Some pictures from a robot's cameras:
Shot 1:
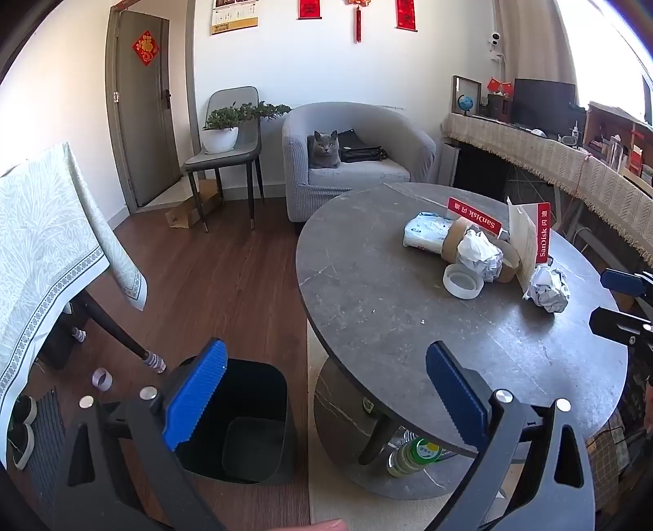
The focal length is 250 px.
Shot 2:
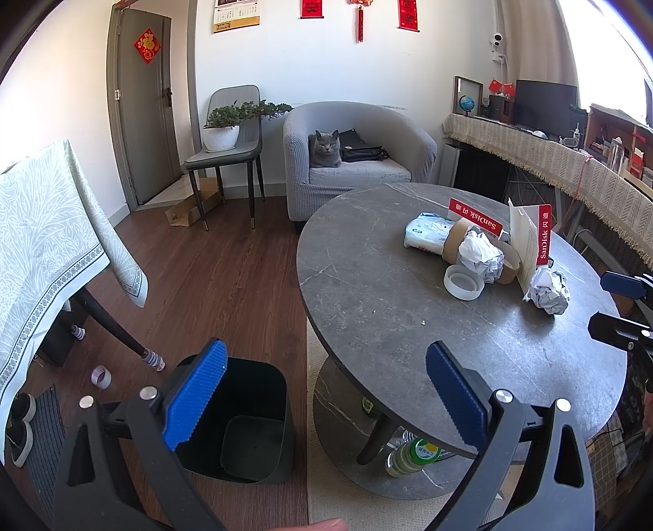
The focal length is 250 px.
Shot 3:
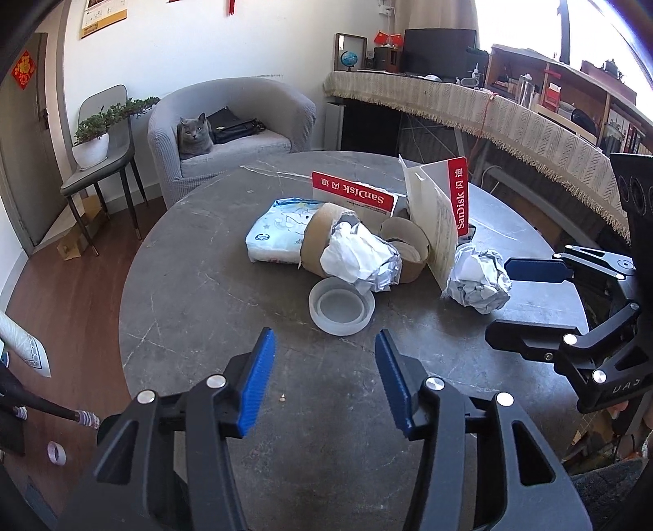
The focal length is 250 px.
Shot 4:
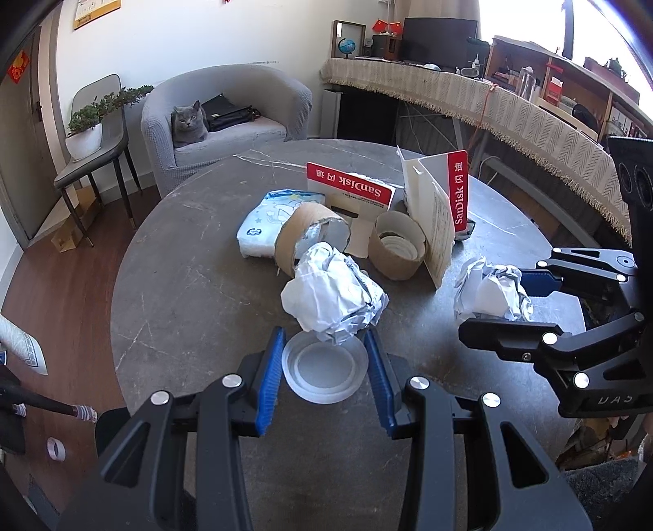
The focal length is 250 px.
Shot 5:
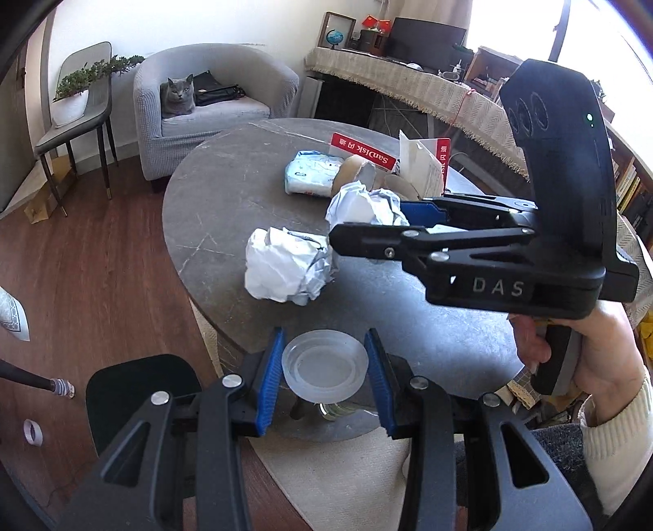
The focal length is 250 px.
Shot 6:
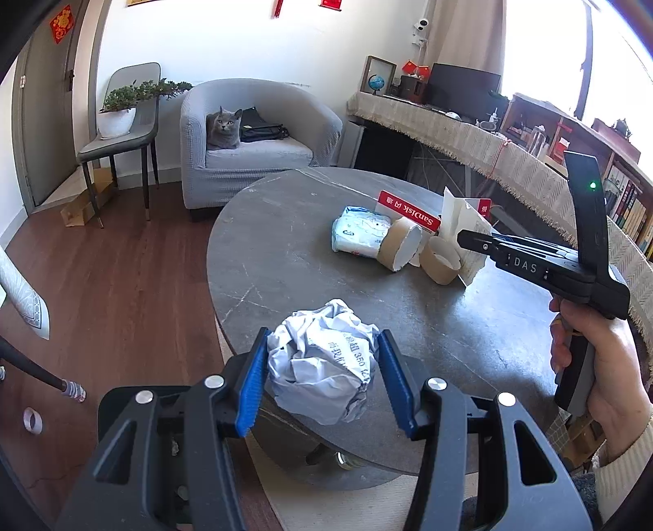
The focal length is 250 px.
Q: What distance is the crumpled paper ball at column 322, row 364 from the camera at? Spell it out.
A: Nine centimetres
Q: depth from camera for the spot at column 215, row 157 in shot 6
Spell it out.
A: Eighty-five centimetres
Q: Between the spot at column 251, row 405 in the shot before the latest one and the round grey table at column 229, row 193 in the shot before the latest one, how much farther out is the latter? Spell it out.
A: Fourteen centimetres
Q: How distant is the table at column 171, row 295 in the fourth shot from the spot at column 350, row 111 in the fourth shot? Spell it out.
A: One hundred fifty-three centimetres
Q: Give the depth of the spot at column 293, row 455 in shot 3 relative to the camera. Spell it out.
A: Nine centimetres
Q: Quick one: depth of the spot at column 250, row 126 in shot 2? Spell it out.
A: One hundred twenty-nine centimetres
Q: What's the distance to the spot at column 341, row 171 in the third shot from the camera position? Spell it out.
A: Thirty-three centimetres
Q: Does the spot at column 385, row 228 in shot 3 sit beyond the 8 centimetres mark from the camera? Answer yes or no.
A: Yes
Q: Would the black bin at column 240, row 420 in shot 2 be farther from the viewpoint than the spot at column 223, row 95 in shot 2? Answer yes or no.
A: No
